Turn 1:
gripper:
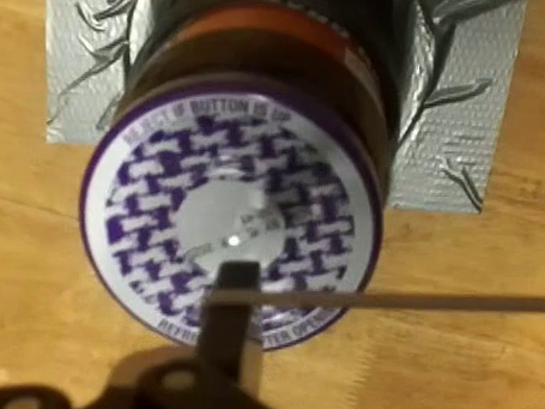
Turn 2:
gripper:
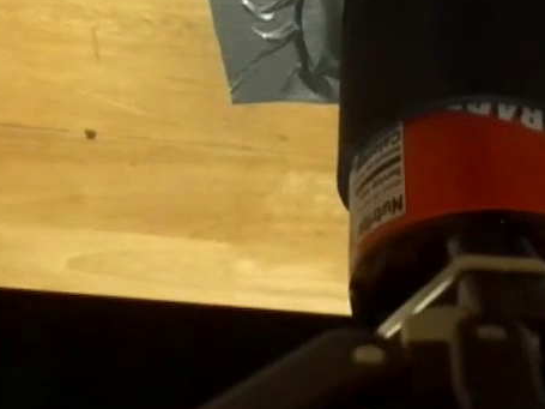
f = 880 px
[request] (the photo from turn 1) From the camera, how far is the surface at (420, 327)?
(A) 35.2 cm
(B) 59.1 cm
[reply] (A) 35.2 cm
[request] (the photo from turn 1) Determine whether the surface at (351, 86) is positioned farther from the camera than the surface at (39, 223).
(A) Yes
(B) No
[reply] (B) No
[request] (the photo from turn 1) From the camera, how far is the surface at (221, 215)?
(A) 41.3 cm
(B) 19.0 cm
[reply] (B) 19.0 cm
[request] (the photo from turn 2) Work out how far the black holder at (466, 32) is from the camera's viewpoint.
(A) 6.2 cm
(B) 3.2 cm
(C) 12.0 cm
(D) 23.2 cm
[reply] (D) 23.2 cm
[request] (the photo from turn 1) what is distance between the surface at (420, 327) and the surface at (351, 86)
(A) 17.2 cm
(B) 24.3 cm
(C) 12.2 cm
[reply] (A) 17.2 cm
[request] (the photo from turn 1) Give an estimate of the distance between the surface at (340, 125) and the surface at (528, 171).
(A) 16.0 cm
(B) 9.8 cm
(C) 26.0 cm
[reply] (A) 16.0 cm
